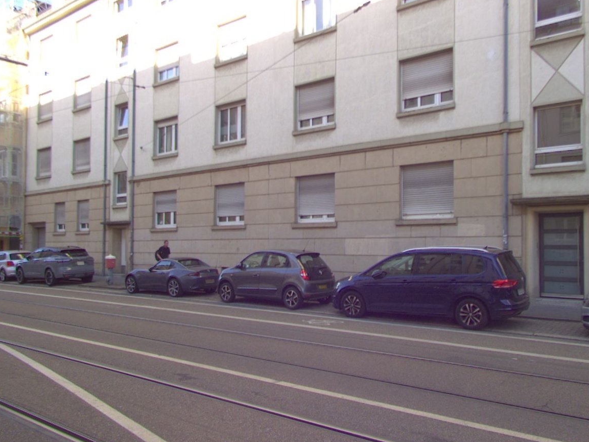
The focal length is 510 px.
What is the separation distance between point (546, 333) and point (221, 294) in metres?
8.70

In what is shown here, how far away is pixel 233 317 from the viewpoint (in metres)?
11.6

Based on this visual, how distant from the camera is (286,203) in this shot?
18.4m

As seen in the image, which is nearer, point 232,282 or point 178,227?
point 232,282

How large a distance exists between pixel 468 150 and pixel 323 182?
5.13 meters

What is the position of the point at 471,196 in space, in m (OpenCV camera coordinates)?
(4.97, -0.65, 14.31)

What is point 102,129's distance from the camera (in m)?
26.2

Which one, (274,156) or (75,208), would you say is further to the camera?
(75,208)

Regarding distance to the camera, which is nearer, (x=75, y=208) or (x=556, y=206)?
(x=556, y=206)

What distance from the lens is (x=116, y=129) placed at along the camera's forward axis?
84.4ft

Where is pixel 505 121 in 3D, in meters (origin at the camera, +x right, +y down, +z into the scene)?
(5.68, -2.59, 13.78)

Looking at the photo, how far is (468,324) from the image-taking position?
406 inches

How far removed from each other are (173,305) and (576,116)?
513 inches

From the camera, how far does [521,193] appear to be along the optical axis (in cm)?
1351

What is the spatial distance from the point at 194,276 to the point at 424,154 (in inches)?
311

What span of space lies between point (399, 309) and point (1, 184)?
2807 centimetres

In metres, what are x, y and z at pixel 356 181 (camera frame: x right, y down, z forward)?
(2.01, -1.25, 16.67)

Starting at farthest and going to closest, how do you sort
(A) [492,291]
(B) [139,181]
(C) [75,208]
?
(C) [75,208], (B) [139,181], (A) [492,291]

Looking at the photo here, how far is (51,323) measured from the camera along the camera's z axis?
10124 millimetres

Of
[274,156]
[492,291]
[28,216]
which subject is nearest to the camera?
[492,291]

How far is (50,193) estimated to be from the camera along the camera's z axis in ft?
95.7

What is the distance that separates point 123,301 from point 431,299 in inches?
378

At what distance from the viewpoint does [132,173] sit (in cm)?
2424
